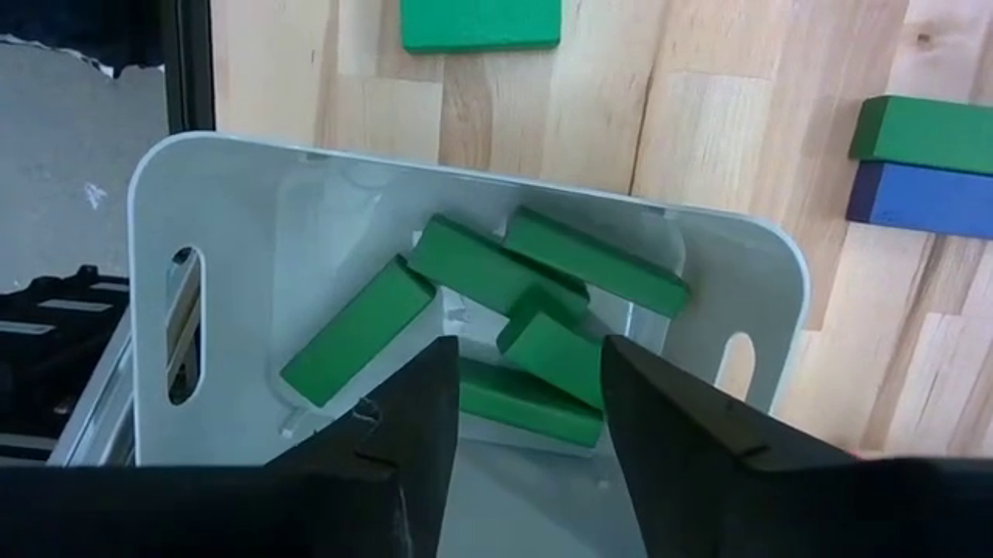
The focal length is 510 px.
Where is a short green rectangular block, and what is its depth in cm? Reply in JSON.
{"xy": [577, 254], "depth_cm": 20.1}
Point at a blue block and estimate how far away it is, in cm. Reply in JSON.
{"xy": [919, 199], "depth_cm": 19.4}
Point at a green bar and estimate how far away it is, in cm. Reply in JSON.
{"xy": [460, 258], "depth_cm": 20.6}
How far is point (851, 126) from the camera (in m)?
0.203
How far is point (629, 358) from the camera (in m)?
0.092
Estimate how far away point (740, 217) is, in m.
0.137
